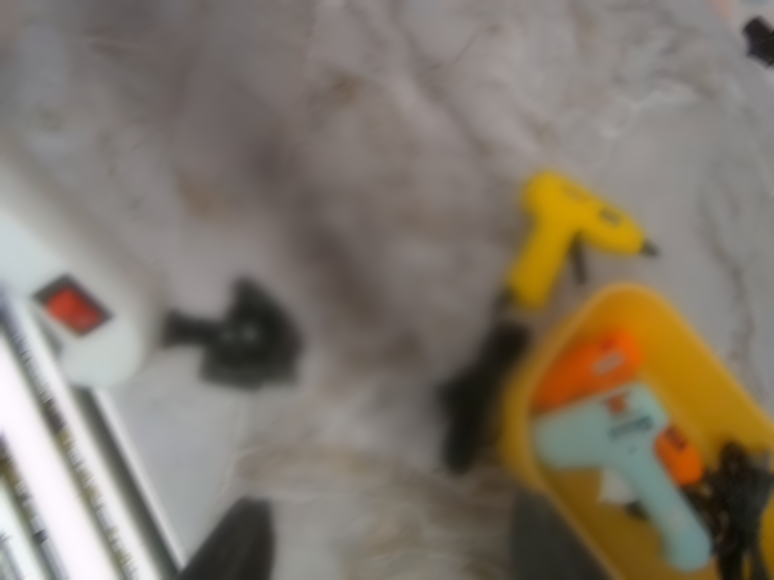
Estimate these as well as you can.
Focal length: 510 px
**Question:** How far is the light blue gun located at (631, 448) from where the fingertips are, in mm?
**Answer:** 306 millimetres

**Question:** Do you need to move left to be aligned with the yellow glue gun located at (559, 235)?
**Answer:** Nope

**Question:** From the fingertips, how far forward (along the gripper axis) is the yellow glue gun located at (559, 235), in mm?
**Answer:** 305 millimetres

